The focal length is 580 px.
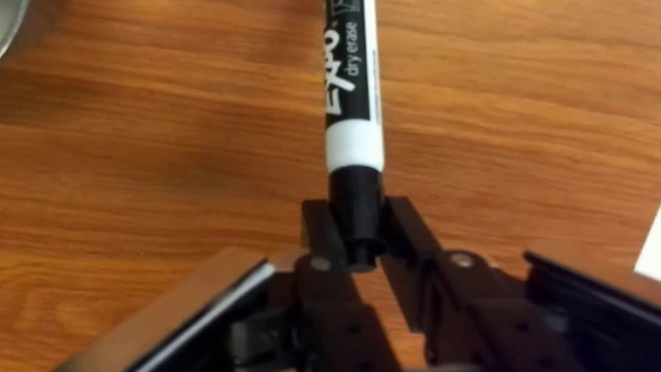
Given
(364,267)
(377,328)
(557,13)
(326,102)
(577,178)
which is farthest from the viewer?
(577,178)

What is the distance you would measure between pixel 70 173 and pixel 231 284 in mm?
162

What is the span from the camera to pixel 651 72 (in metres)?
0.264

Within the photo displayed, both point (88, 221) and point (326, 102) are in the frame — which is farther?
point (88, 221)

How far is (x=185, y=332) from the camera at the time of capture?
0.101 meters

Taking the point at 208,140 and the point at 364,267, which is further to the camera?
the point at 208,140

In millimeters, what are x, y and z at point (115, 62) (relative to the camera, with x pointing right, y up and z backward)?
(-89, 51, -230)

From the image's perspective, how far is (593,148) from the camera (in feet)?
0.900

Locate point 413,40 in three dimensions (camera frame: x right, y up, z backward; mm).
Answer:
(34, 60, -245)

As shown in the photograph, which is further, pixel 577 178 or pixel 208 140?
pixel 577 178

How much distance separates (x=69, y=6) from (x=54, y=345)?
16.4 centimetres

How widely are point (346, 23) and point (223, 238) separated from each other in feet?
0.409

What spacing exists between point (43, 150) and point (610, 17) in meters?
0.245

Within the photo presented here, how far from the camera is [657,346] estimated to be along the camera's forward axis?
0.113m

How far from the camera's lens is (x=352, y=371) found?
9.1cm

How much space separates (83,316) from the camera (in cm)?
27.2

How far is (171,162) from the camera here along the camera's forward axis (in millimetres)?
250

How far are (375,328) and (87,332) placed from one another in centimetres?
21.9

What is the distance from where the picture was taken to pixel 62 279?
0.863 ft

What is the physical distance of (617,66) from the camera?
261mm

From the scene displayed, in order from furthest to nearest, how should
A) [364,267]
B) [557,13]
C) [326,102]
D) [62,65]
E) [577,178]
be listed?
[577,178]
[557,13]
[62,65]
[326,102]
[364,267]

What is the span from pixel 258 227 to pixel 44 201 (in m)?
0.097

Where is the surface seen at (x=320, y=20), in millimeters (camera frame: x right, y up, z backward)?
(-4, 67, -236)
